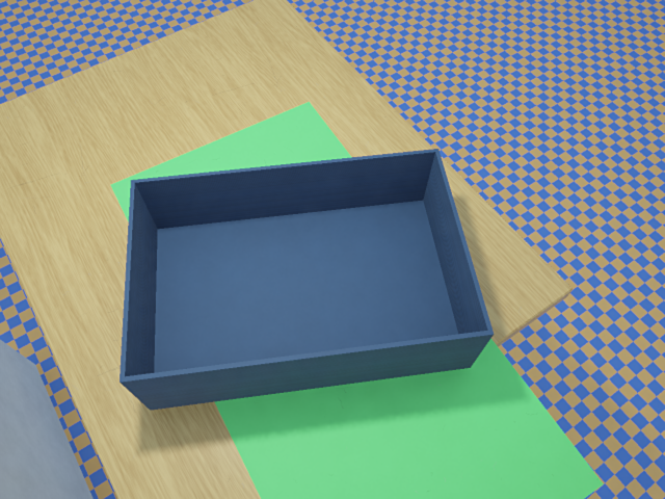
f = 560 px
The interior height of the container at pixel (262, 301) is 10.3 cm.
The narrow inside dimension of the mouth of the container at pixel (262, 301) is 23.5 cm.
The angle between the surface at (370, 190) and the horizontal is 90°.
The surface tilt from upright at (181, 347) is 90°.
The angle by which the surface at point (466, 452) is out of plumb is 90°.
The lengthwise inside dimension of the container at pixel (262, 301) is 36.2 cm.
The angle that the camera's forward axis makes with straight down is 30°.
